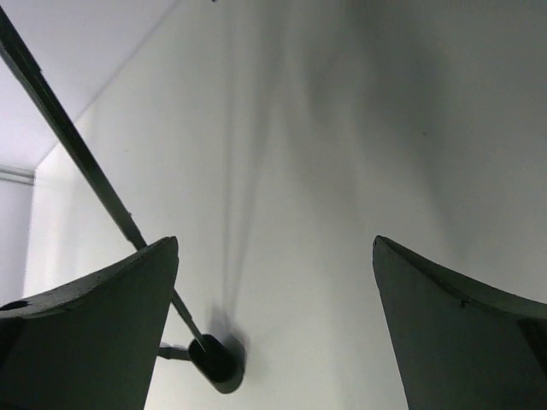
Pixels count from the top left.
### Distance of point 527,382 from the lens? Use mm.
61 millimeters

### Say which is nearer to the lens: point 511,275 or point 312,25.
Point 511,275

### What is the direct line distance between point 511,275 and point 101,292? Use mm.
201 millimeters

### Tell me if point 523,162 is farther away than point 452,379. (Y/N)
Y

